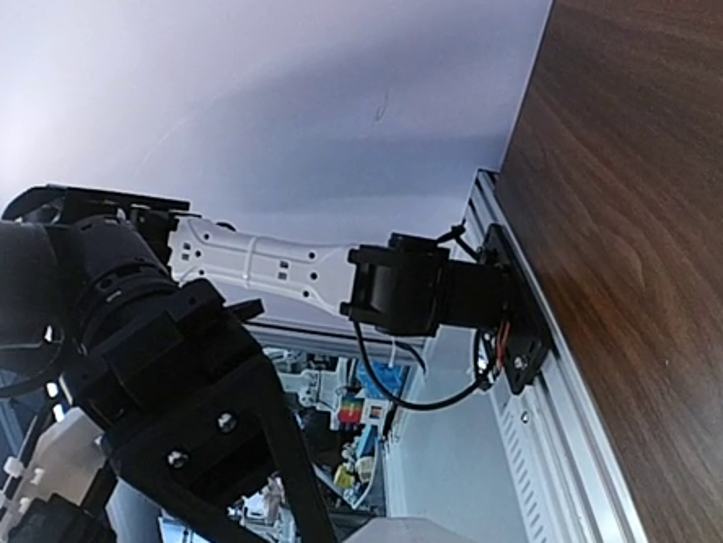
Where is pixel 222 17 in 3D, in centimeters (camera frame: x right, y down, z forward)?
(-15.8, -28.3, 56.1)

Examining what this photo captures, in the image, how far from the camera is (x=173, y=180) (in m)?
0.685

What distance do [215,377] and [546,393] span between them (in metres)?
0.316

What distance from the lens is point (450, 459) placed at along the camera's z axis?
0.619 metres

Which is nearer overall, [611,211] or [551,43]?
[611,211]

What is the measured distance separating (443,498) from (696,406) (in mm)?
426

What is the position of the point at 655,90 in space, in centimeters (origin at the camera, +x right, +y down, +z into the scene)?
(19.2, -12.1, 31.5)

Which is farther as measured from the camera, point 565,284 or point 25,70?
point 25,70

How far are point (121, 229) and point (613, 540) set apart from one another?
12.94 inches

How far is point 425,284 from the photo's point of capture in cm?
47.1

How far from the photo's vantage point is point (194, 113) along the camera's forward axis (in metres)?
0.629

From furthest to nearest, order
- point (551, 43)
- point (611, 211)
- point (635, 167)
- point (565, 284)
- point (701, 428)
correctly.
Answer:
point (551, 43) → point (565, 284) → point (611, 211) → point (635, 167) → point (701, 428)

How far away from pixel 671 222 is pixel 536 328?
0.554 ft

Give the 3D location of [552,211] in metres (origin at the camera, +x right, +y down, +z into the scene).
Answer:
(0.166, -0.053, 0.461)

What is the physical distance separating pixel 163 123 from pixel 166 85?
0.049 metres

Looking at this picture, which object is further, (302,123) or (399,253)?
(302,123)

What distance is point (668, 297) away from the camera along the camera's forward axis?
11.17 inches

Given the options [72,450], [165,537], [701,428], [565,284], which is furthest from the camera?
[165,537]

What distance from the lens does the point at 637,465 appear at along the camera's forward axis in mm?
283

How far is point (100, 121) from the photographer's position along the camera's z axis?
0.633m

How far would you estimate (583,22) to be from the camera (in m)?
0.429

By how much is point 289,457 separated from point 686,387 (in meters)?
0.214

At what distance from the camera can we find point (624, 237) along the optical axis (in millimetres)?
340
